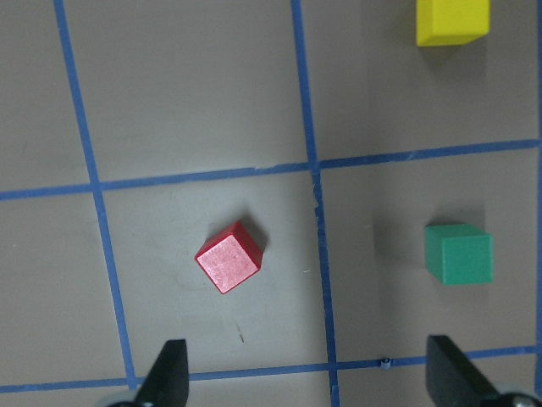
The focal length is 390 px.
**Question:** From the camera, how far is the point at [297, 218]? No need to be exact. Say it as you would aloud.
**Answer:** forty-four centimetres

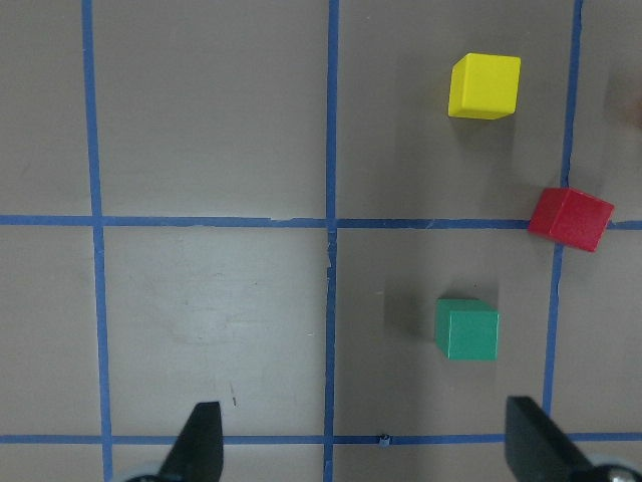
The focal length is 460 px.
**Question:** From the camera, how far is the point at [93, 203]? No need to be exact. Say it as you would aloud.
**Answer:** forty-eight centimetres

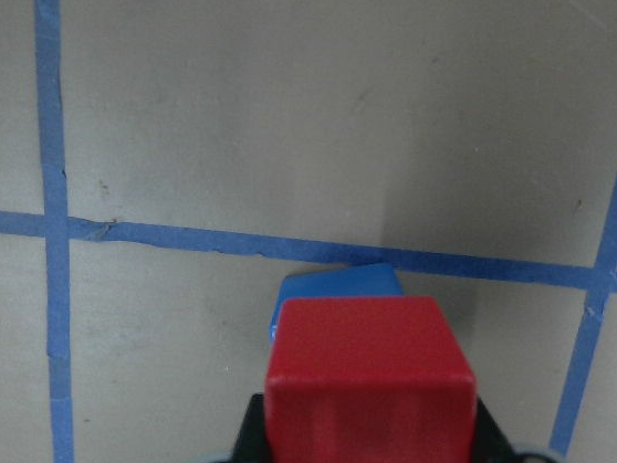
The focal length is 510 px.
**Question:** From the camera, how far is the point at [222, 34]? No need to be exact. Say it as you would aloud.
**Answer:** twenty centimetres

